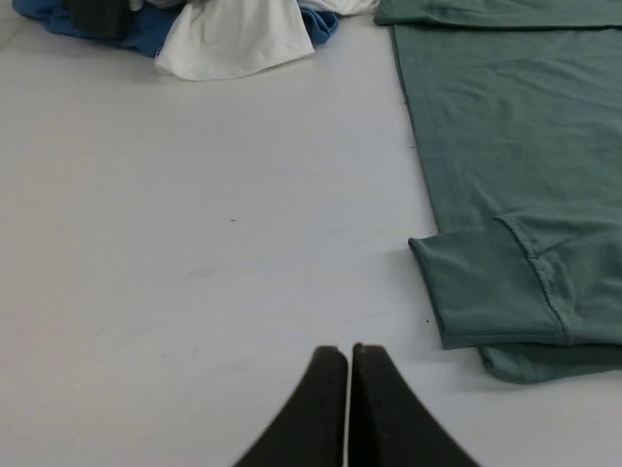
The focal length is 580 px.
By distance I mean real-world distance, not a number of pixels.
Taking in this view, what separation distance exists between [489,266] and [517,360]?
0.06 metres

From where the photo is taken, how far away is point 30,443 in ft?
0.86

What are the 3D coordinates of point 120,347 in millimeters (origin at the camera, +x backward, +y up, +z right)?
(-300, -57, -96)

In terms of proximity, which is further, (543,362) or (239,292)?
(239,292)

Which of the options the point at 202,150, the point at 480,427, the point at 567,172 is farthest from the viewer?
the point at 202,150

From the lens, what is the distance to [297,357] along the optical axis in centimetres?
28.4

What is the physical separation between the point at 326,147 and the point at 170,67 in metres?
0.19

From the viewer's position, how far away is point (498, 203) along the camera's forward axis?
362 mm

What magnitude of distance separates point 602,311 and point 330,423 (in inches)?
9.71

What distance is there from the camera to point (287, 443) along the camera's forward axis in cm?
7.9

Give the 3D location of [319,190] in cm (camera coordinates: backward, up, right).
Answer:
(-39.2, 2.9, 0.6)

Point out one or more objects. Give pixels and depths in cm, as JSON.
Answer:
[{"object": "white garment", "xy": [230, 38], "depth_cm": 54.9}]

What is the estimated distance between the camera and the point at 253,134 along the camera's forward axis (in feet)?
1.50

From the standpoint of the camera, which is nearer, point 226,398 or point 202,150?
point 226,398

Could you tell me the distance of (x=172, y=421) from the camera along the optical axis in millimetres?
263

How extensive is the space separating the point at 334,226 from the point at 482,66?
250 millimetres

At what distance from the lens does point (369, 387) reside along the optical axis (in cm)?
9.4

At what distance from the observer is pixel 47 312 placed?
323 mm
